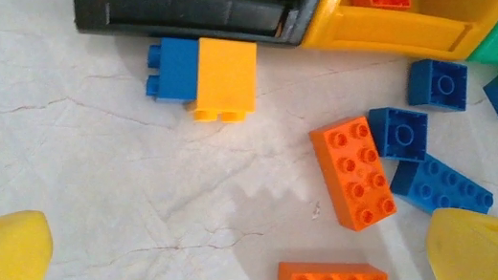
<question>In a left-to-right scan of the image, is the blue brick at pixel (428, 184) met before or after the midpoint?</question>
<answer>after</answer>
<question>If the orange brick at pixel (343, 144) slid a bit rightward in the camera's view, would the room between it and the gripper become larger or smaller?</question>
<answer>larger</answer>
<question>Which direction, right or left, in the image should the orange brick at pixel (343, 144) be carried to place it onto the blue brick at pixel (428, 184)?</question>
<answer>right</answer>
